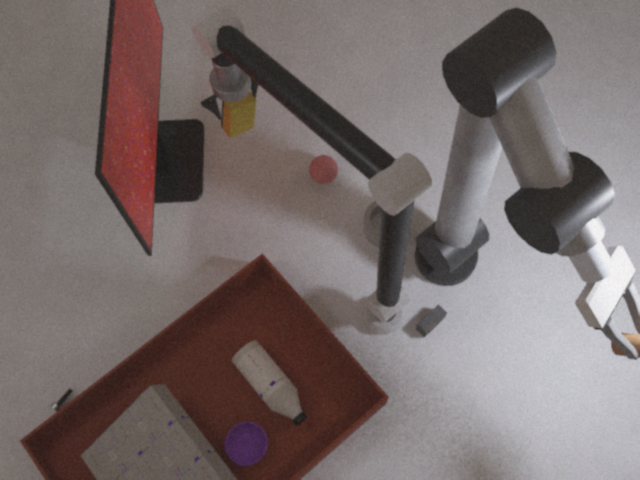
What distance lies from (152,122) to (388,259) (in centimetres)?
64.8

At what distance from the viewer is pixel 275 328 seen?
5.080 feet

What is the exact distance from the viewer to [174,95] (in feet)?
5.857

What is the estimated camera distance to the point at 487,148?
1118 mm

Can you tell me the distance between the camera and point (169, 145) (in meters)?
1.719

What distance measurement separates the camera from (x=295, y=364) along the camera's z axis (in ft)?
4.979

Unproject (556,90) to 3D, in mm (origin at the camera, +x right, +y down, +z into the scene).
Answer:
(579, -366, 1769)

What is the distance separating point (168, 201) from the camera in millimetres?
1664

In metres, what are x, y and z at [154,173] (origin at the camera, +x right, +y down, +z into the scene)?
(-0.353, -0.142, 1.544)

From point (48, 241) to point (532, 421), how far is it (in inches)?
44.18

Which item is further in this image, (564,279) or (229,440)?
(564,279)

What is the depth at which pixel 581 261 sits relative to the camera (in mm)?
1069

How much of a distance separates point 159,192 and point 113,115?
434mm

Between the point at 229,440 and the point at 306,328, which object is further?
the point at 306,328

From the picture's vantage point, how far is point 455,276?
1.552 metres

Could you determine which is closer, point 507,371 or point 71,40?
point 507,371

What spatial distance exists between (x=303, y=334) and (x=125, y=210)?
0.471 meters
